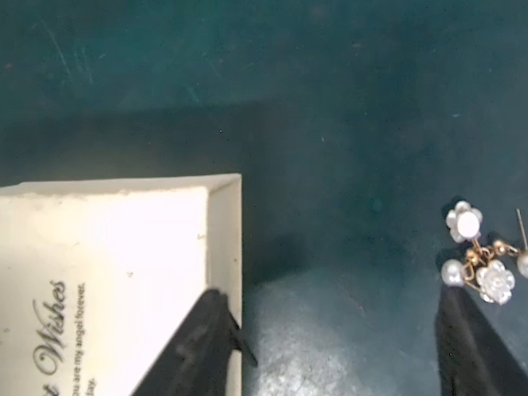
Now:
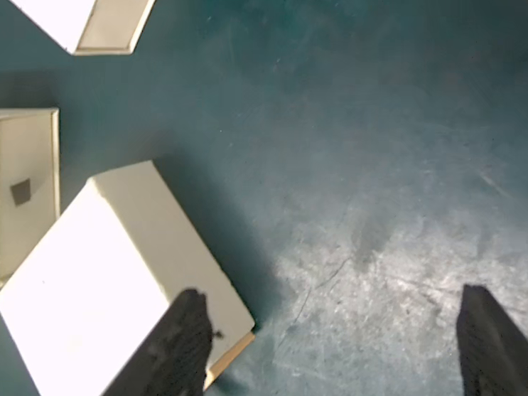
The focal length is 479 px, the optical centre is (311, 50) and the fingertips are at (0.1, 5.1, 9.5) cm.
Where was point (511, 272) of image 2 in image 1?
[281, 384]
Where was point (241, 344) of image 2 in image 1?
out of view
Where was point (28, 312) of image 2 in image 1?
out of view
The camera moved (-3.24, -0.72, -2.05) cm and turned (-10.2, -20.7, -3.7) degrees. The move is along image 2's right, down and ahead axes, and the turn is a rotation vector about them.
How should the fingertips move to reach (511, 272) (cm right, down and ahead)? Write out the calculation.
Match in image 1: (281, 384)
Lens distortion: small
Corrected for the turn = (281, 384) rotated by (10.2, 20.7, 3.7) degrees = (435, 282)
Parallax in x = 435 - 511 = -76 px
Pixels from centre = 435 - 311 = 124 px
Depth = (focal length * move right - pixels from centre * move ahead) / parallax = (479 * (-3.24) - 124 * (-2.05)) / (-76) = (-1551.96 - (-254.2)) / (-76) = -1297.76 / (-76) = 17.1 cm
Right of the camera ~ 7.1 cm
Down from the camera ~ 7.4 cm
From the fingertips = (right, down, depth) - fingertips = (7.1, 7.4, 17.1) - (0.1, 5.1, 9.5) = (7.0, 2.3, 7.6) cm
Between the fingers? no
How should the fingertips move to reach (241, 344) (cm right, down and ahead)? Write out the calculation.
Match in image 1: out of view, so can't triangulate
Depth ~ 21.1 cm
Right of the camera ~ -3.1 cm
Down from the camera ~ 12.1 cm
From the fingertips = (right, down, depth) - fingertips = (-3.1, 12.1, 21.1) - (0.1, 5.1, 9.5) = (-3.2, 7.0, 11.6) cm
Between the fingers? no
